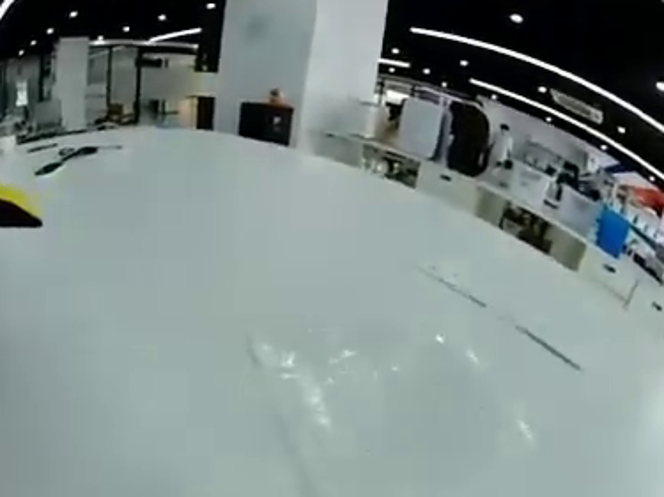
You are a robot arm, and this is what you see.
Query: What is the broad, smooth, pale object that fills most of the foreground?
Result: A white table
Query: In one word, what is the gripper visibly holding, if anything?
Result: Nothing
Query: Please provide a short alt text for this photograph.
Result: A tilted, wide-angle view across a pale work surface in a large indoor room with a dark ceiling and bright strip lights.
Query: So how far away from us is the point at 392,386 in this picture, in feet? Digits only.
Result: 1.0
Query: how far away is the spot at 521,133 from the camera in this shot
[feet] Digits only.
Result: 19.2
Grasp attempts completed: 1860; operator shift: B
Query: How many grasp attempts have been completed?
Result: A total of 1860 grasp attempts have been completed.
Query: Calculate the distance from the point at 392,386 to the spot at 399,76. [feet] Digits only.
Result: 22.7
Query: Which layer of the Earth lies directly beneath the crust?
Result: The mantle lies directly beneath the Earth's crust.
